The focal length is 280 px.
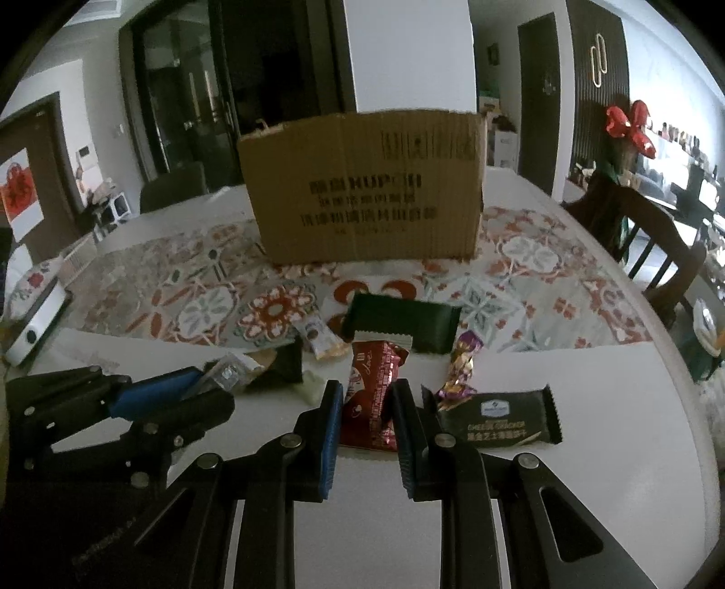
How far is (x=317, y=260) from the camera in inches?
11.80

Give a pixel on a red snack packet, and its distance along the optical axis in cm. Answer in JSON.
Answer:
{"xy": [372, 390], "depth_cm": 11.4}

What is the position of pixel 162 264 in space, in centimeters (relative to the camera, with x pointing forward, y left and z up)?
(37.9, 34.9, 8.1)

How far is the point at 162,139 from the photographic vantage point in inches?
49.86

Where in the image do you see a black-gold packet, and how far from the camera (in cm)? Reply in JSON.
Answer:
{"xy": [276, 363], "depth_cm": 18.5}

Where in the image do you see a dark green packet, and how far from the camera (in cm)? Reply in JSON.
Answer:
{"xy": [400, 321], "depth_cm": 21.2}

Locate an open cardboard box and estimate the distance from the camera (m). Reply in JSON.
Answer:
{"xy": [363, 190], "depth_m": 0.239}

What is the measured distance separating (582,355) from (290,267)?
1.000ft

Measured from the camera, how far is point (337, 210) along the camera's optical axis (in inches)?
10.04

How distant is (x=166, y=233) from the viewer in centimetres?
50.5

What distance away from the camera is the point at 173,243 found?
44.0 cm

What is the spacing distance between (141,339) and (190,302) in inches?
3.03

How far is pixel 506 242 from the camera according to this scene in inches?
12.08

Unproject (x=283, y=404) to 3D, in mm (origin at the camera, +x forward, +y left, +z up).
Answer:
(178, 57, -63)

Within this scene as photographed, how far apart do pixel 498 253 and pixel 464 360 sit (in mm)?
179

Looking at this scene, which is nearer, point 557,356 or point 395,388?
point 395,388

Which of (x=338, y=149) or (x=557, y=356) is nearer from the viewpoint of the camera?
(x=557, y=356)

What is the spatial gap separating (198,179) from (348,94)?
0.849 m

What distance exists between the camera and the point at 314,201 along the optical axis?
249mm

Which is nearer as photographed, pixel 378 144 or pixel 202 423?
pixel 202 423

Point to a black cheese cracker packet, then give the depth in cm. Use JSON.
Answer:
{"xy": [499, 420], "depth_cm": 14.2}

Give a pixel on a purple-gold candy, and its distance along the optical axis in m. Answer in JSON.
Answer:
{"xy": [460, 367], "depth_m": 0.165}

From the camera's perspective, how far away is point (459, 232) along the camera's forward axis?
26.2cm
